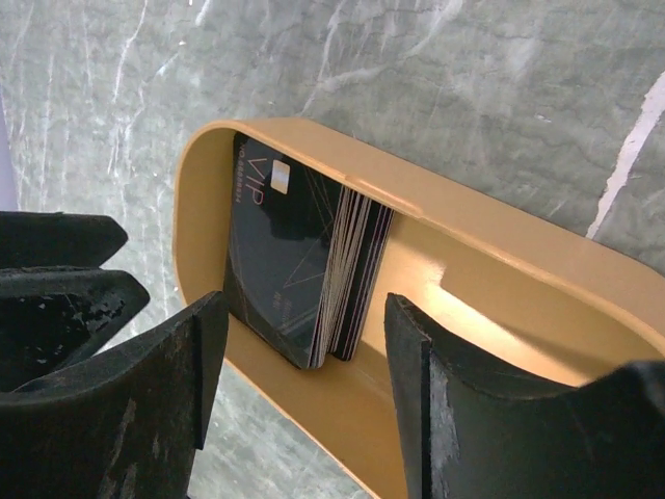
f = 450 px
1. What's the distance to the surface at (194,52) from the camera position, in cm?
22.1
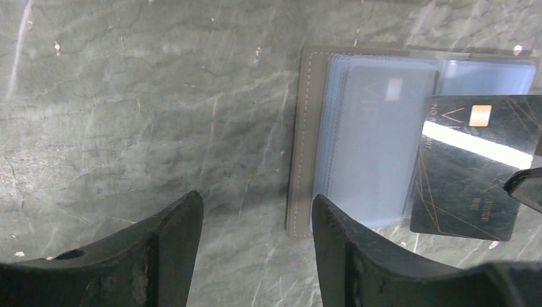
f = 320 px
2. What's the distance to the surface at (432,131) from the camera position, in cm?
17.0
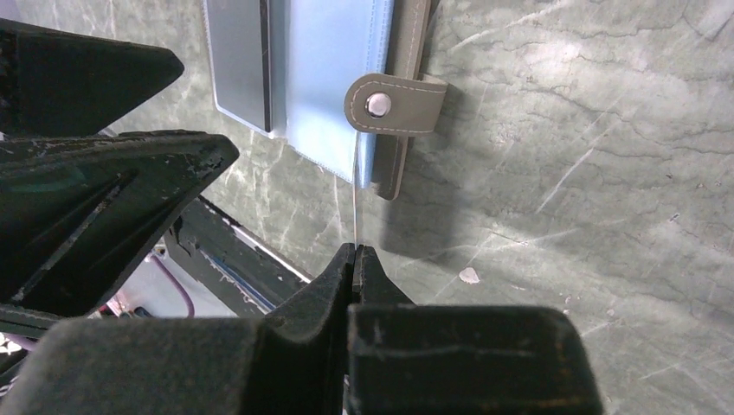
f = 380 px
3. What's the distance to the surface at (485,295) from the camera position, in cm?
17.9
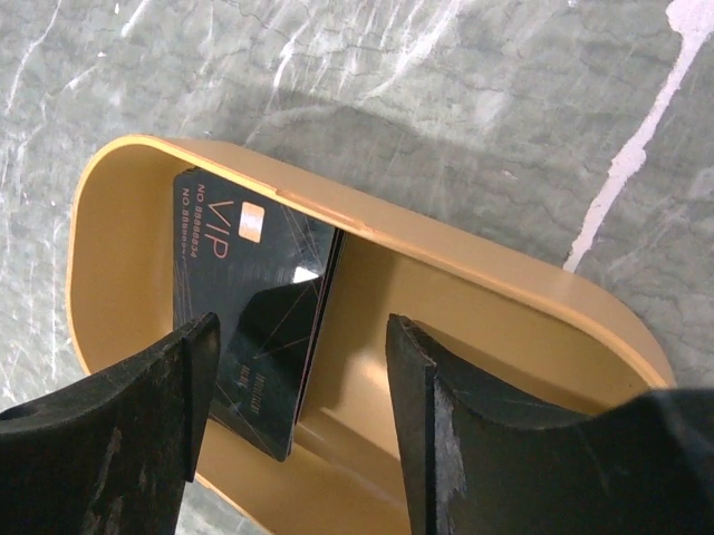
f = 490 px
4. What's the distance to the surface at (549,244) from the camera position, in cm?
13.6
